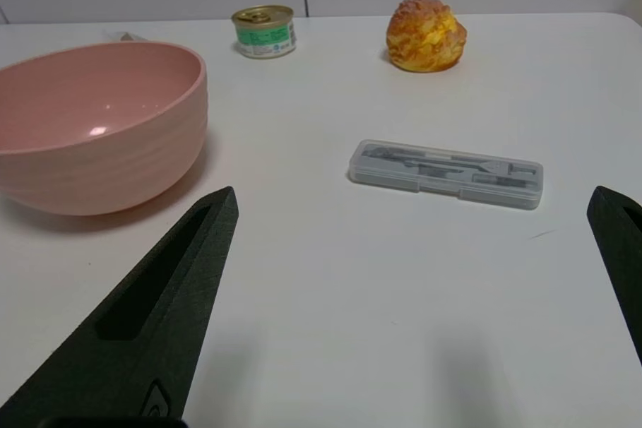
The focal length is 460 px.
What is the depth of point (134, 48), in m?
0.330
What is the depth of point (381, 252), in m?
0.267
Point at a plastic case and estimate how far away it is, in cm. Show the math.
Pixel: (446, 174)
Opposite edges: (351, 158), (543, 188)
Span in pixels = sqrt((543 - 351)^2 + (188 - 158)^2) = 194 px
True span: about 12.9 cm
Depth = focal length * true span / span in pixels = 460 * 12.9 / 194 = 30.6 cm
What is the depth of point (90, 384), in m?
0.065
